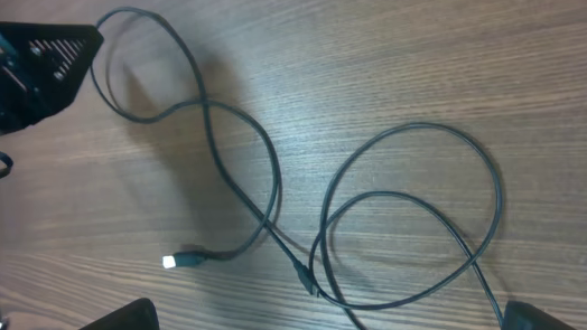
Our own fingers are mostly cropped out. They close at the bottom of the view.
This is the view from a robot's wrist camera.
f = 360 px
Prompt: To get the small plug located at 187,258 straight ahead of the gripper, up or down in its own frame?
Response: down

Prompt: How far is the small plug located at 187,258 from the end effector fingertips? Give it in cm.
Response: around 31.1 centimetres

